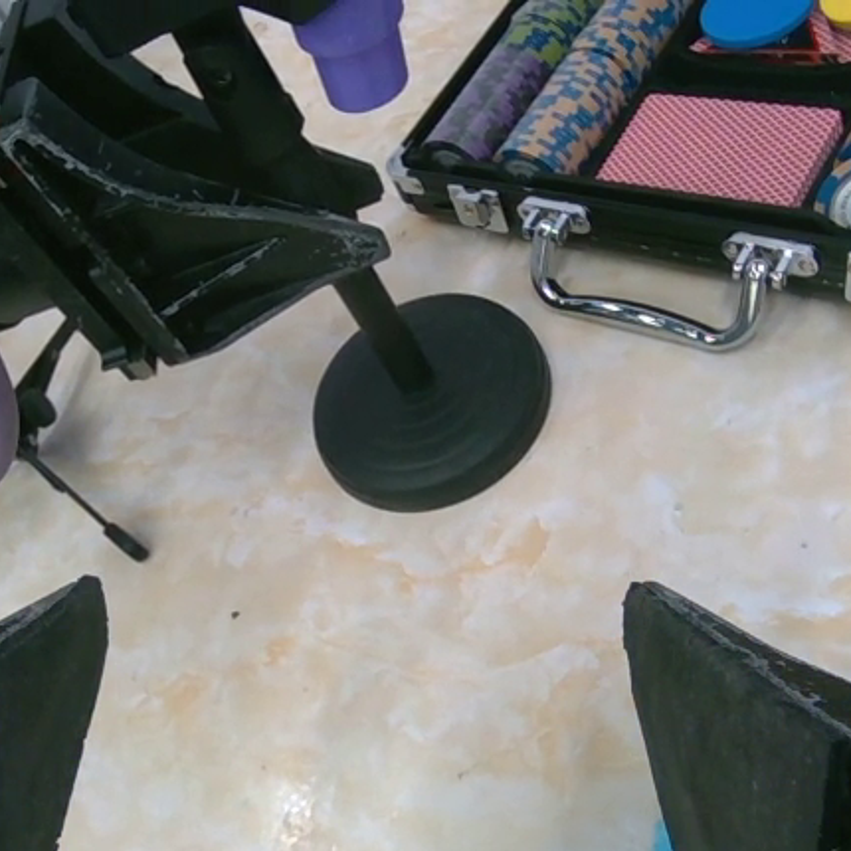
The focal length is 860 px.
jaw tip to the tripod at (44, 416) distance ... 37 cm
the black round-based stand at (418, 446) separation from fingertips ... 22 cm
